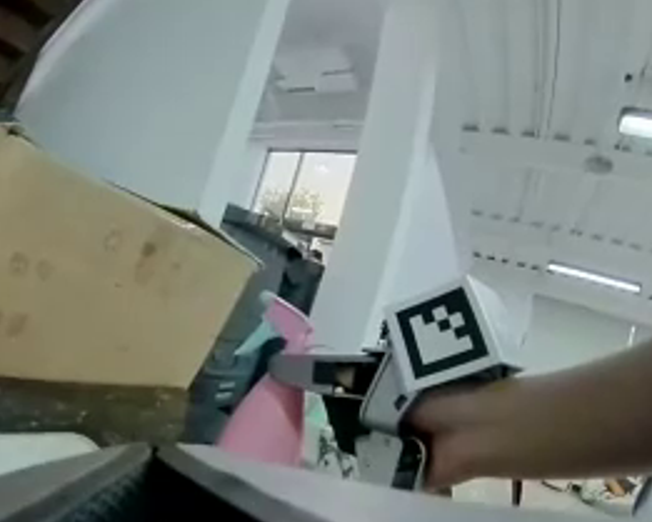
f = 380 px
is pixel 118,430 further away than 200 mm from cam
=> Yes
what depth is pixel 465,113 at
=> 3152 mm
What's the as-the-crow-flies distance from pixel 328,390 to pixel 118,430?
=> 248 mm
What distance is there between pixel 133,213 and pixel 333,360?
=> 309 mm
